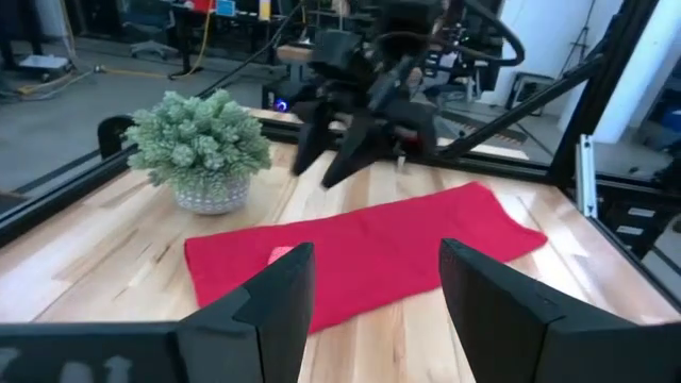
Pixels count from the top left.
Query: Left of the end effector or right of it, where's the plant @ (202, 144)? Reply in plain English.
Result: I'm going with left.
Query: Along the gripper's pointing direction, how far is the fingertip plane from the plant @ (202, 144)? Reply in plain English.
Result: Still 257 mm.
